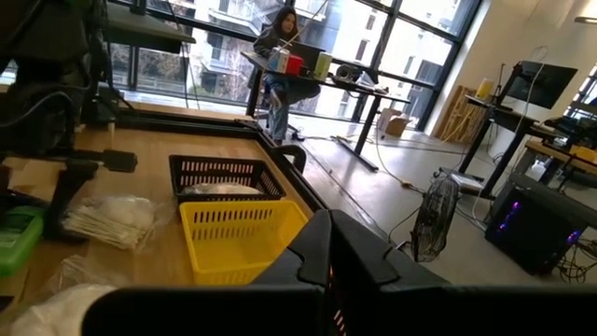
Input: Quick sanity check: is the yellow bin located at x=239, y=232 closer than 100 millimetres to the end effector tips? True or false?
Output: false
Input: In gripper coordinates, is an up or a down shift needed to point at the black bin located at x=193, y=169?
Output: down
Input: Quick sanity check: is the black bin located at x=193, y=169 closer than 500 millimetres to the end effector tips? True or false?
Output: true
